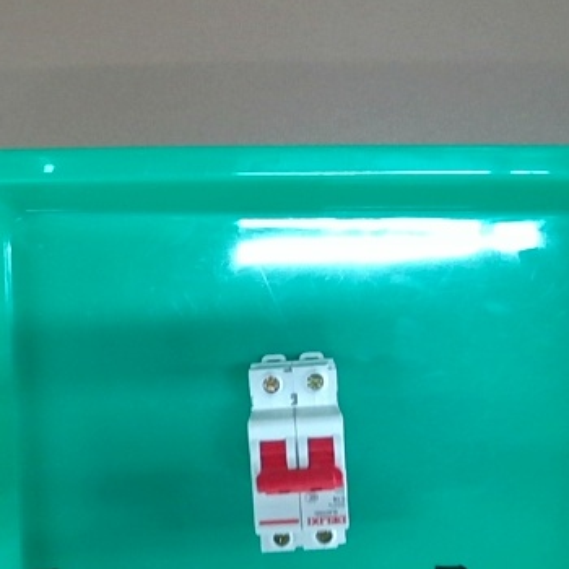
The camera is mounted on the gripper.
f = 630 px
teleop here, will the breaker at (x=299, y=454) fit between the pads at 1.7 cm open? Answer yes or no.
No
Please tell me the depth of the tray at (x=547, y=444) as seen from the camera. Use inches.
11.8 in
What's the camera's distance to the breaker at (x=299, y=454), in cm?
23.4 cm
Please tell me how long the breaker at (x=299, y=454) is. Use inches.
3.1 in
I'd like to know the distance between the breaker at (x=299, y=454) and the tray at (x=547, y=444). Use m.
0.136 m
